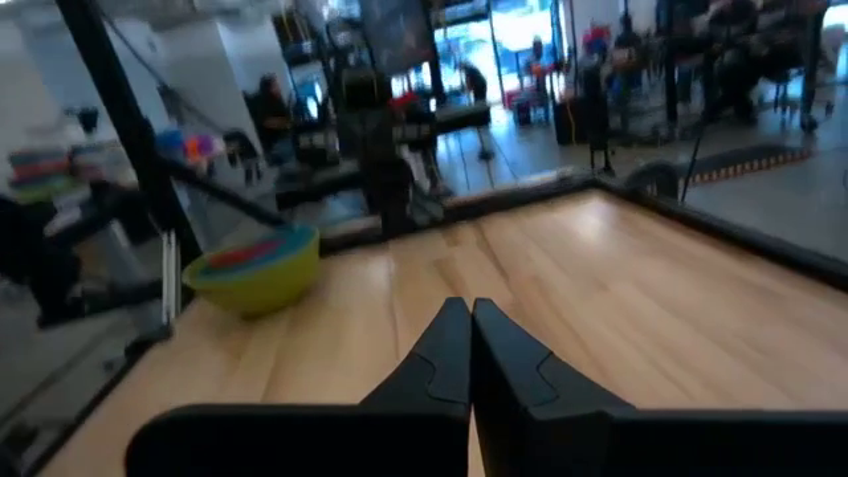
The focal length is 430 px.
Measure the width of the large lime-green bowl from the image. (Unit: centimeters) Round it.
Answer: Approximately 16 centimeters
